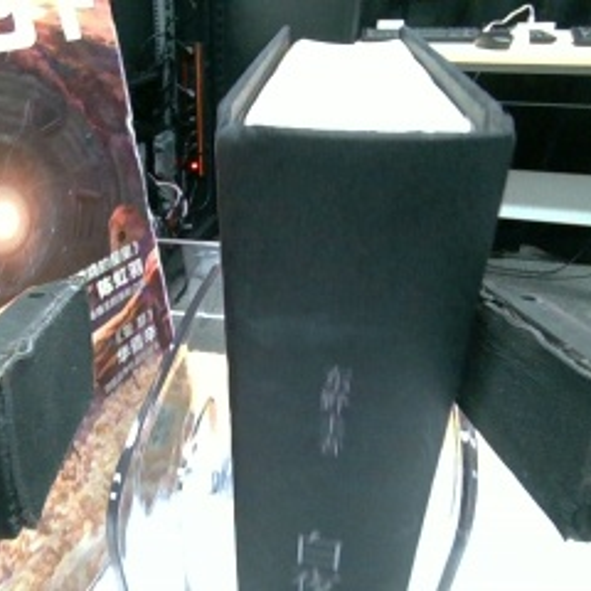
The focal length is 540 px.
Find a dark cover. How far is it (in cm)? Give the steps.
Position in the image: (360, 210)
Endpoints: (226, 308), (470, 313)
Size in pixels = √((470 − 226)² + (313 − 308)²) = 244 px
True size ≈ 3.4 cm
Depth = focal length × true size ÷ size in pixels = 540 × 3.4 ÷ 244 = 7.5 cm
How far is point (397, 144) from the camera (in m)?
0.066
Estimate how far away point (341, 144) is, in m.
0.067
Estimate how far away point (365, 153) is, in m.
0.067
